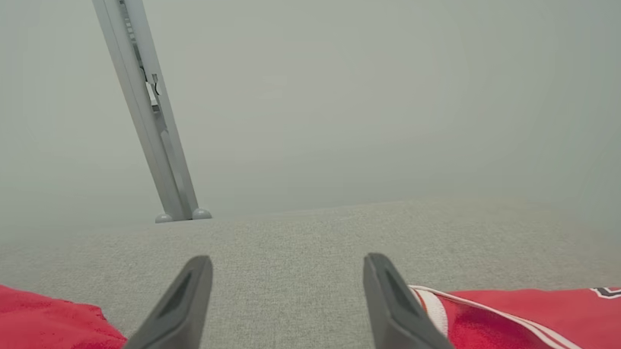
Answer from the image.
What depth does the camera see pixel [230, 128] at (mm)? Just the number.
694
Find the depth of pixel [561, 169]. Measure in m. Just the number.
0.704
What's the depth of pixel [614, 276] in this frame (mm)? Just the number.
302
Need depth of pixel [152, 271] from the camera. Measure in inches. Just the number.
13.3
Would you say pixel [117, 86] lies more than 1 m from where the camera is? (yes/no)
No.
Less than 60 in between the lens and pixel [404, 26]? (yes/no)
Yes.
